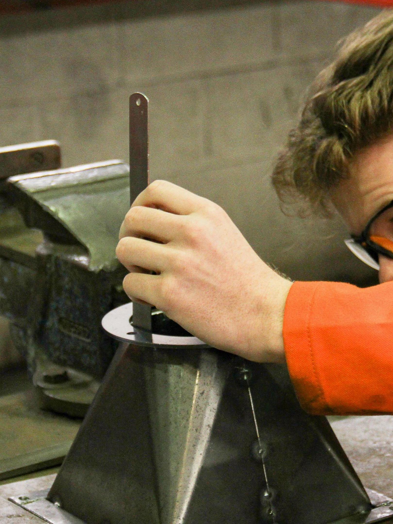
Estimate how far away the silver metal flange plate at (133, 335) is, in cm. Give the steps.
Edge pixels: (101, 319), (210, 347)
Physical size ~ 7.0 cm
Size in pixels = sqrt((210 - 101)**2 + (347 - 319)**2) = 113 px
Focal length ~ 2670 px
Depth = focal length * physical size / size in pixels = 2670 * 7.0 / 113 = 165.4 cm
